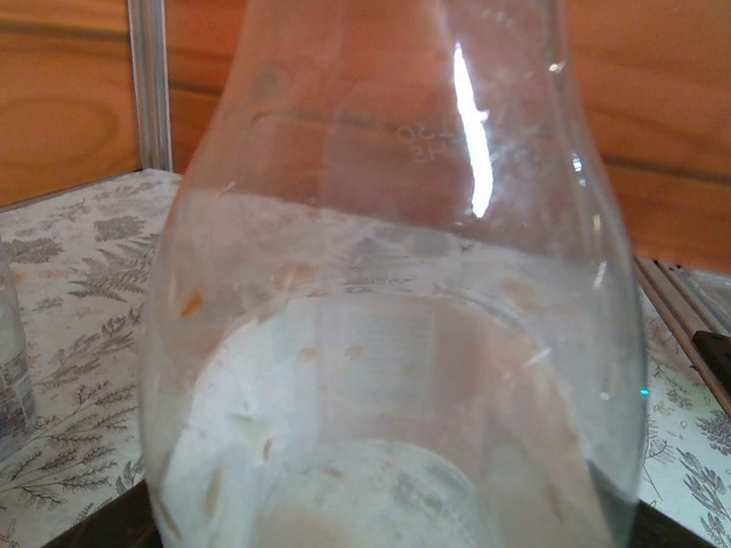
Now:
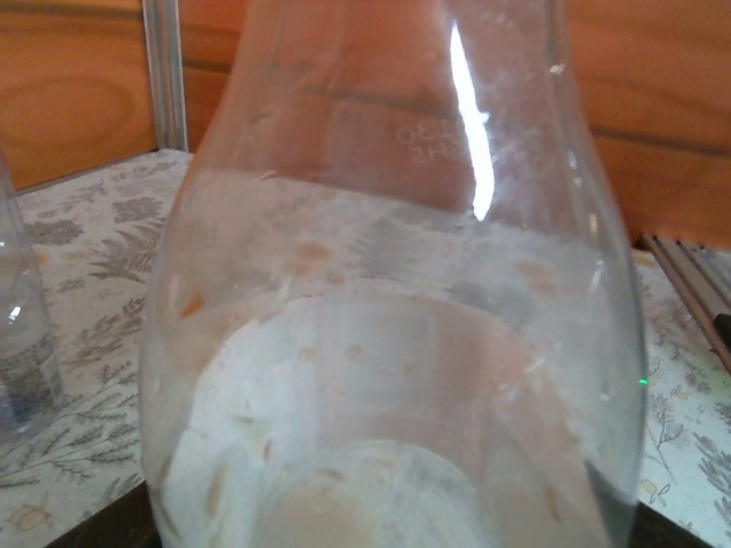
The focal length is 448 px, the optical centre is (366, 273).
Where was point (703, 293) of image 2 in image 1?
[681, 311]
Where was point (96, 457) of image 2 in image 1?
[69, 481]
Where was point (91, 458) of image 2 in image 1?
[64, 482]
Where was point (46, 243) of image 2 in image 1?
[23, 262]
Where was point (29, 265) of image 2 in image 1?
[4, 281]
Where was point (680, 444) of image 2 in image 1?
[664, 460]
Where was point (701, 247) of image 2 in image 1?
[678, 266]
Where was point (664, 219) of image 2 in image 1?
[641, 239]
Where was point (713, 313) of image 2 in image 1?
[691, 330]
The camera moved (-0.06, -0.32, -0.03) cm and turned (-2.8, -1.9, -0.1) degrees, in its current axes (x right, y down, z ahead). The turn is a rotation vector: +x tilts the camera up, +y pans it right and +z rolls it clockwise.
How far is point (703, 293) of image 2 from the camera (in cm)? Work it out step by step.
In image 1: (681, 311)
Lens distortion: small
Corrected for the turn = (681, 311) rotated by (2.8, 1.9, 0.1) degrees = (703, 290)
Disparity in y = 290 - 293 = -3 px, too small to triangulate
Depth ≈ 46.7 cm
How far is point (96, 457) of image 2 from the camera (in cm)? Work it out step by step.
In image 1: (69, 481)
Lens distortion: small
Corrected for the turn = (69, 481) rotated by (2.8, 1.9, 0.1) degrees = (95, 451)
Disparity in y = 451 - 457 = -6 px, too small to triangulate
Depth ≈ 22.6 cm
